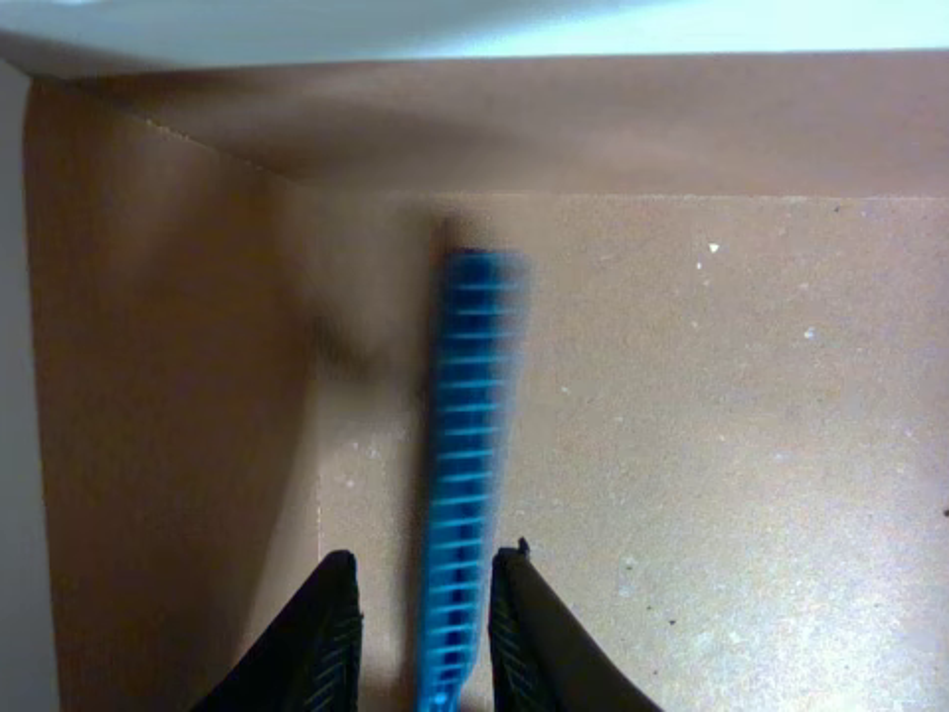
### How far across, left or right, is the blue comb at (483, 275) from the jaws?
11 millimetres right.

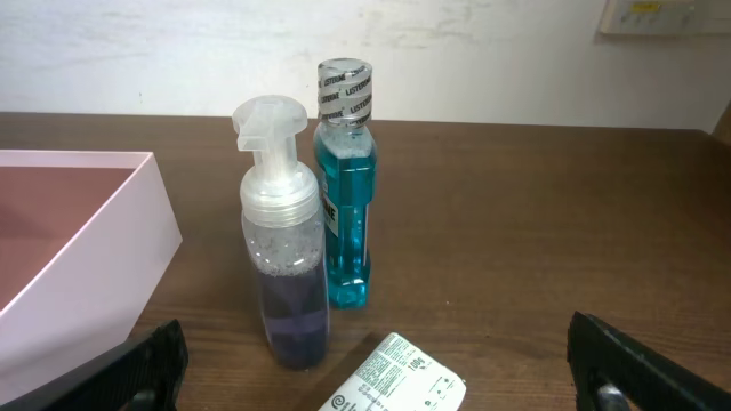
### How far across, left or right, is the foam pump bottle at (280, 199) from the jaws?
41 millimetres left.

